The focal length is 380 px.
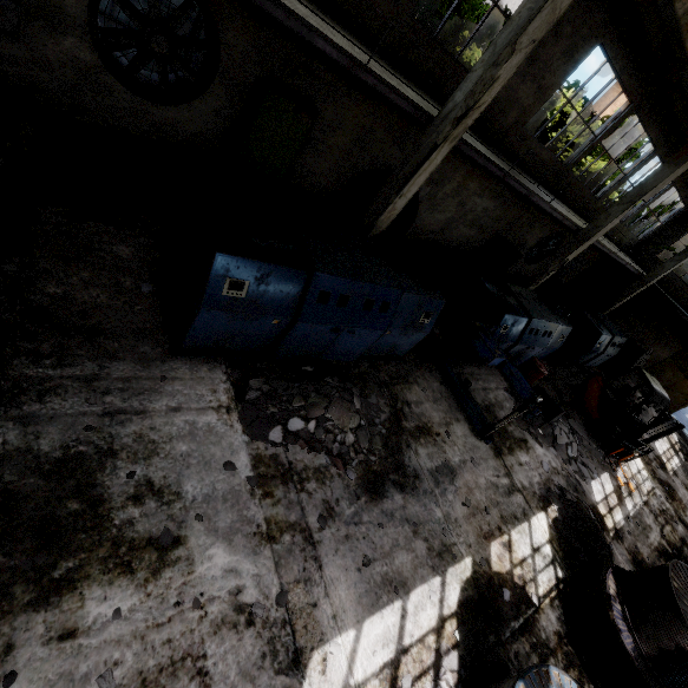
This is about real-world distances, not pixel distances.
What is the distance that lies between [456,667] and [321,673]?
7.03 feet

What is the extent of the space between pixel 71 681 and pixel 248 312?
4.09 m

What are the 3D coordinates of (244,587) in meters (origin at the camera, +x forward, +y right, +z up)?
(4.38, -1.13, -2.76)

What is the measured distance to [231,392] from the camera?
5795 mm

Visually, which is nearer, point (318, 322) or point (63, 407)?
point (63, 407)

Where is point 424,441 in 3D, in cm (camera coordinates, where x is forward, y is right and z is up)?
(772, 162, -198)

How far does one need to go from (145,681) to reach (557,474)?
9.93 m

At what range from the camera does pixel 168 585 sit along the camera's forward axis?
3.98 meters

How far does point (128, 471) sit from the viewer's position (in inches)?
172

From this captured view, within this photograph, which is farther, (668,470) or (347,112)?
(668,470)

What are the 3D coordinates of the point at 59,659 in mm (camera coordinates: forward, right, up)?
(3274, -2405, -2656)

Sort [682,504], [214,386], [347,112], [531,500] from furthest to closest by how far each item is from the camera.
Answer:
[682,504]
[347,112]
[531,500]
[214,386]

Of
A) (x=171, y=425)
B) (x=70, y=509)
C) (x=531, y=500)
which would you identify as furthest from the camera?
(x=531, y=500)

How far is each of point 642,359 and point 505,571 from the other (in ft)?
55.2

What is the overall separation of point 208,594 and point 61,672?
4.17 feet

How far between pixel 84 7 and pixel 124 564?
850 centimetres

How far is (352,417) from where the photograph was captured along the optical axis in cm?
638

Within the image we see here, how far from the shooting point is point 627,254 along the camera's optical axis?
23.4m

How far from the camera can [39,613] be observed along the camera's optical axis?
3.36 metres

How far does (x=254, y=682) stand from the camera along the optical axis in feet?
12.9

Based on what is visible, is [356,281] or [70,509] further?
[356,281]

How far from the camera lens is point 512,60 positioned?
6.53 meters

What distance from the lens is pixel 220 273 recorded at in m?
4.96
